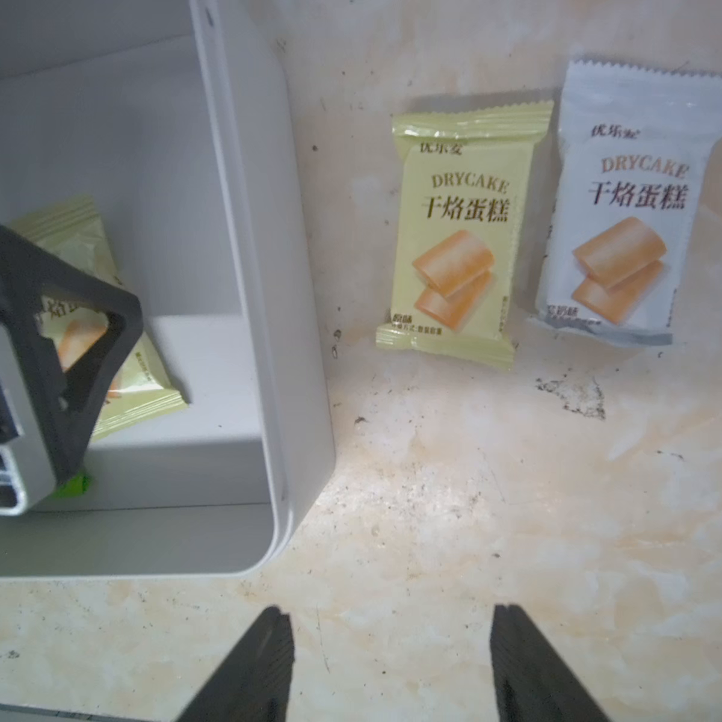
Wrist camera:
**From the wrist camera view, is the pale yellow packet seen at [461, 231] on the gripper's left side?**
no

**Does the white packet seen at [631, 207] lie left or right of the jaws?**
right

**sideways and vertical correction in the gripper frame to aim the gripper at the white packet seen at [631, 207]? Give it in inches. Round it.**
3 in right, then 3 in up

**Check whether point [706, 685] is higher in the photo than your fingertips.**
no

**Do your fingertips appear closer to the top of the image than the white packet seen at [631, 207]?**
no

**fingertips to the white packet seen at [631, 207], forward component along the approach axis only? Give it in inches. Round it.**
approx. 3 in

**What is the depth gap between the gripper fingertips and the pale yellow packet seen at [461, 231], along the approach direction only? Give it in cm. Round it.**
approx. 9 cm

